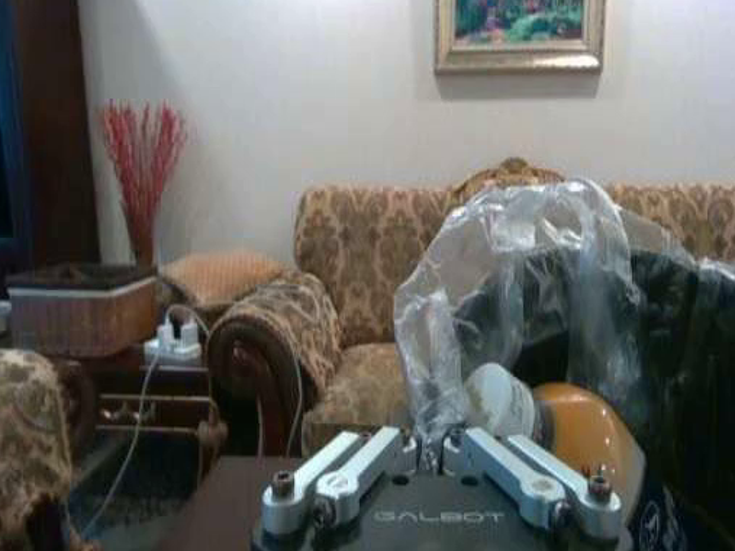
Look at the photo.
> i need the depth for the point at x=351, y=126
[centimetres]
Roughly 231.7 centimetres
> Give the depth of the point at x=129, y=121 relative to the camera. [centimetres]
Roughly 225.5 centimetres
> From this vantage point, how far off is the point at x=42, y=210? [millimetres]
Roughly 2233 millimetres
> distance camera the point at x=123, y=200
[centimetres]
Roughly 228.7 centimetres
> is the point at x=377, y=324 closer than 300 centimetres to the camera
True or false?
True
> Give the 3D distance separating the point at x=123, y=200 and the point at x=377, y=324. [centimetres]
Roughly 128.9 centimetres
